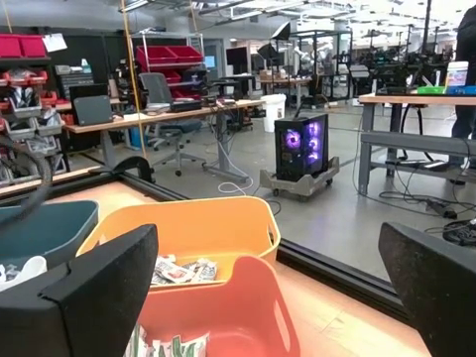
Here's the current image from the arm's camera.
From where the picture was taken, the yellow bin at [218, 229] is about 444 millimetres away.
With the gripper as reference, the yellow bin sits to the left.
